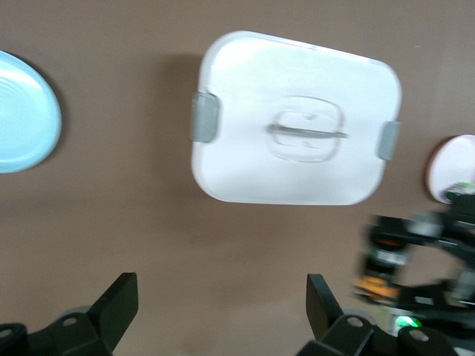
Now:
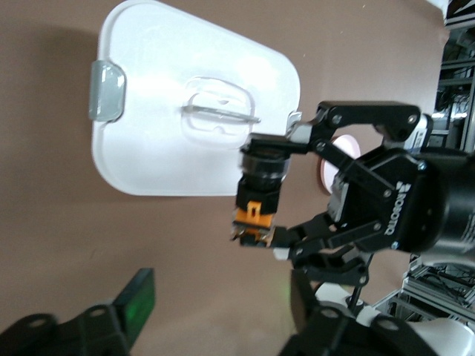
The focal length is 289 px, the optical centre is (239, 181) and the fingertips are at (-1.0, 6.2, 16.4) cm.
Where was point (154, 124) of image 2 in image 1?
[243, 143]
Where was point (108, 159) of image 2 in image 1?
[205, 173]
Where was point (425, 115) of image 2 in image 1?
out of view
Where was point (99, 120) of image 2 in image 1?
[197, 141]
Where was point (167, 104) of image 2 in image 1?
[255, 124]
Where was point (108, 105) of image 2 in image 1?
[205, 130]
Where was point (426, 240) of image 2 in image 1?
out of view
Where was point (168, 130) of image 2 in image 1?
[256, 146]
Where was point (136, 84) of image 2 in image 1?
[229, 110]
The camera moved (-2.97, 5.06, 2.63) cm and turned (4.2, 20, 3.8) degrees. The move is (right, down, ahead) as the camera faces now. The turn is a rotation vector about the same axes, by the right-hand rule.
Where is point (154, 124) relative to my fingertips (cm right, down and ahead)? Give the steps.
Match in image 1: (243, 143)
Lens distortion: small
Without the rotation = (243, 143) rotated by (-4.2, -20, -3.8) degrees = (137, 166)
Disparity in y = 166 - 124 = 42 px
Pixels from centre = 166 - 181 = -15 px
Depth = (focal length × move down - pixels from centre × move ahead) / disparity = (289 × 5.06 - (-15) × 2.63) / 42 = (1462.34 - (-39.45)) / 42 = 1501.79 / 42 = 35.8 cm
Right of the camera ≈ -10.7 cm
Down from the camera ≈ -7.0 cm
From the fingertips = (right, down, depth) - fingertips = (-10.7, -7.0, 35.8) - (-1.0, 6.2, 16.4) = (-9.7, -13.2, 19.4) cm
Between the fingers? no
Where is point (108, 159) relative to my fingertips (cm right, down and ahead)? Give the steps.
Match in image 1: (205, 173)
Lens distortion: small
Without the rotation = (205, 173) rotated by (-4.2, -20, -3.8) degrees = (94, 201)
Disparity in y = 201 - 159 = 42 px
Pixels from centre = 201 - 181 = 20 px
Depth = (focal length × move down - pixels from centre × move ahead) / disparity = (289 × 5.06 - 20 × 2.63) / 42 = (1462.34 - 52.6) / 42 = 1409.74 / 42 = 33.6 cm
Right of the camera ≈ -15.4 cm
Down from the camera ≈ -2.6 cm
From the fingertips = (right, down, depth) - fingertips = (-15.4, -2.6, 33.6) - (-1.0, 6.2, 16.4) = (-14.4, -8.8, 17.2) cm
Between the fingers? no
